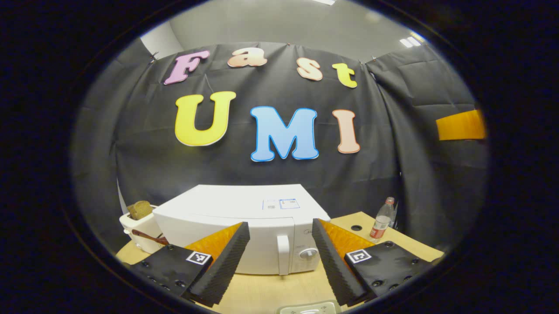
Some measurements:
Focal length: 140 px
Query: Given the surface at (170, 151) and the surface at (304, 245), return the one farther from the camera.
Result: surface at (170, 151)
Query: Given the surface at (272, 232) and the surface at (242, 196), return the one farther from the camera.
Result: surface at (242, 196)
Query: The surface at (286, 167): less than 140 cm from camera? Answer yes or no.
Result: Yes.
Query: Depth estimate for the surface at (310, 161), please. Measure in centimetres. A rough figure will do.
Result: 74
